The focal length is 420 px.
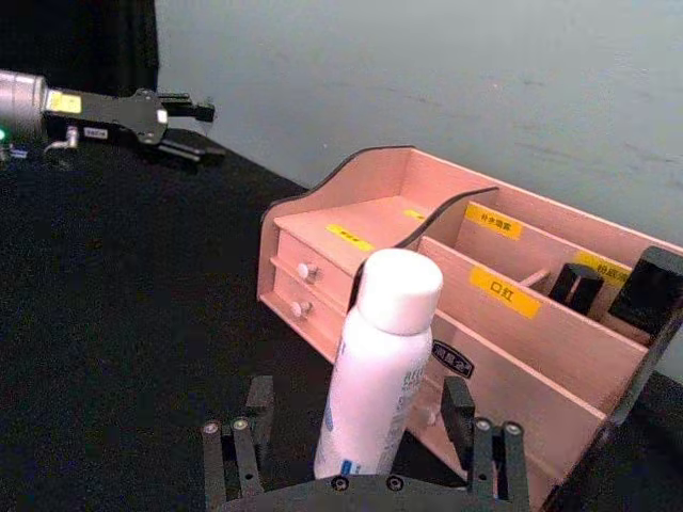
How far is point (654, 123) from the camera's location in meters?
0.364

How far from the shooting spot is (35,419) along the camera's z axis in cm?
25.2

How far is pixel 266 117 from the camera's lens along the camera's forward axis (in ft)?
2.382

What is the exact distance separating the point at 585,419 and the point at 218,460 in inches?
7.01

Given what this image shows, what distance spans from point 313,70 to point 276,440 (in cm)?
53.3

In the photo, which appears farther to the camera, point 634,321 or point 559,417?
point 634,321

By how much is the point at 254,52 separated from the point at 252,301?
0.499 m

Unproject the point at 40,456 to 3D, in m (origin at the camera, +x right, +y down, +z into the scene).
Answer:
(-0.167, 0.112, 0.233)

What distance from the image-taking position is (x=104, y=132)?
371 mm

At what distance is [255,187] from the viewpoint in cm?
65.7

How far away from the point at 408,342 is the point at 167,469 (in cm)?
16.2

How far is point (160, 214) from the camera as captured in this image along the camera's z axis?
0.520m

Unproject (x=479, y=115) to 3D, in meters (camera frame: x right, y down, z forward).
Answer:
(0.157, -0.157, 0.468)

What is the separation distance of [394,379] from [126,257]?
0.338 metres

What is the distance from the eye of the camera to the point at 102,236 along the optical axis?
453mm

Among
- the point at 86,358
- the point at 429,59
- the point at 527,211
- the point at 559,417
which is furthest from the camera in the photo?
the point at 429,59

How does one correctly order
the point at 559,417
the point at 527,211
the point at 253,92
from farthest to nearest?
1. the point at 253,92
2. the point at 527,211
3. the point at 559,417

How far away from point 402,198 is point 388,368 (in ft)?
0.998

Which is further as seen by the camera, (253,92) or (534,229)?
(253,92)

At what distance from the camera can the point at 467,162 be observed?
1.614 feet

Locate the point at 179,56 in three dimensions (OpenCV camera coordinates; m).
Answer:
(-0.331, -0.416, 0.865)

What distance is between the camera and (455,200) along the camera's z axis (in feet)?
1.114

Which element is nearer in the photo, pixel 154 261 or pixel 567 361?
pixel 567 361
